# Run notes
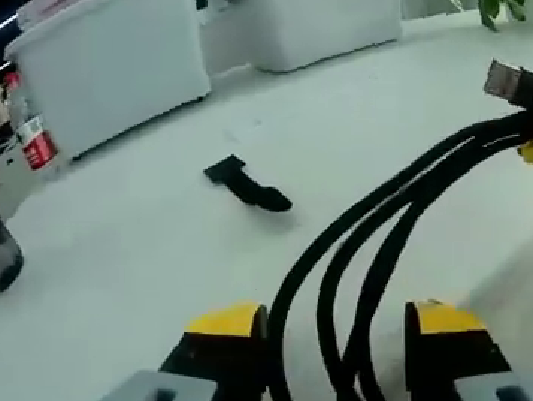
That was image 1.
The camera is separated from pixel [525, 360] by 7.7 centimetres.
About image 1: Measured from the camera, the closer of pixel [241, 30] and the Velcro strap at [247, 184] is the Velcro strap at [247, 184].
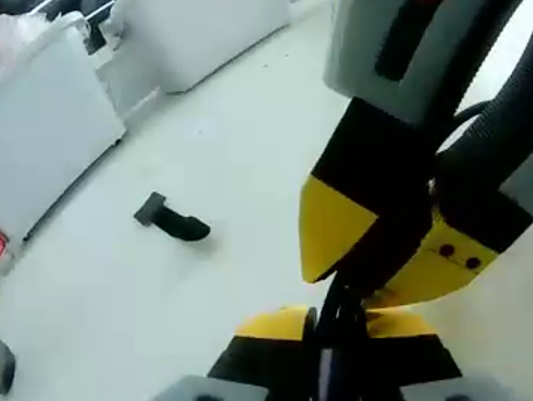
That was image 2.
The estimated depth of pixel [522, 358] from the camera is 7.3 centimetres.
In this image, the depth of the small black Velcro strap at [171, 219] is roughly 25.8 centimetres.
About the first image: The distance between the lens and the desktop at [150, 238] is 24.4 centimetres.
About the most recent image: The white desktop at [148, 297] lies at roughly 20.7 centimetres from the camera.
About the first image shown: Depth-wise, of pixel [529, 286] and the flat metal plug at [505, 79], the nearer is the flat metal plug at [505, 79].
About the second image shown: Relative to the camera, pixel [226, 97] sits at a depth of 44.1 centimetres.
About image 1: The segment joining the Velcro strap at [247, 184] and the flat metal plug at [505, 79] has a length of 20.9 centimetres.
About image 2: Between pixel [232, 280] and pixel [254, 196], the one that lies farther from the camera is pixel [254, 196].
